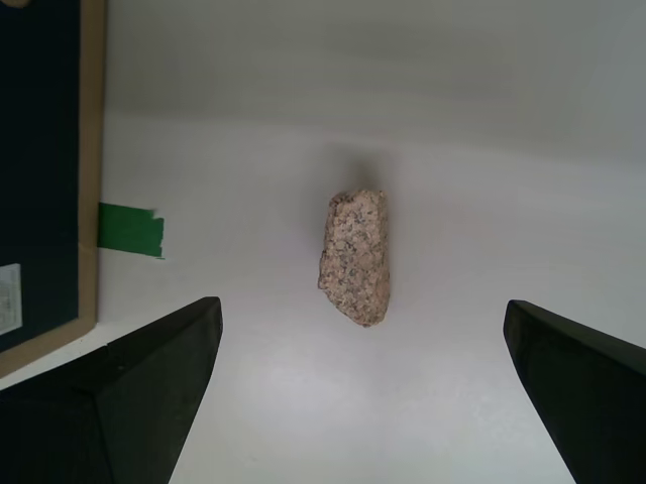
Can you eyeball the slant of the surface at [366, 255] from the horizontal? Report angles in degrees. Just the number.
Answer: 39
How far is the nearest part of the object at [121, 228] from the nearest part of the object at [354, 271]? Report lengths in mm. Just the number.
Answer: 99
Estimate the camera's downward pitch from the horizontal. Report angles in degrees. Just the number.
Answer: 77
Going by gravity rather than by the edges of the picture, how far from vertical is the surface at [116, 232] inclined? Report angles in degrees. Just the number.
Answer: 89
